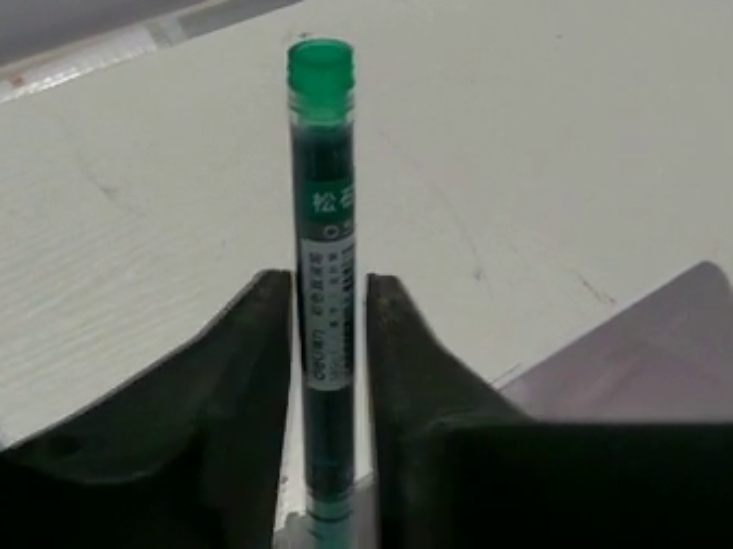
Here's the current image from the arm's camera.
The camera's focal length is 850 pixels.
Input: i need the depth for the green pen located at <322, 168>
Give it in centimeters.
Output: about 12.1 cm
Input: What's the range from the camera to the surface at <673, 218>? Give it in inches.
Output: about 16.3 in
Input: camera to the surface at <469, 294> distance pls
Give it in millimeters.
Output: about 377 mm
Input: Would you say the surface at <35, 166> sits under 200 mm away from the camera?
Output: no
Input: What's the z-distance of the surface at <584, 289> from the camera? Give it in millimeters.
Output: about 387 mm
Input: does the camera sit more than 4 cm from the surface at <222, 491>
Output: yes
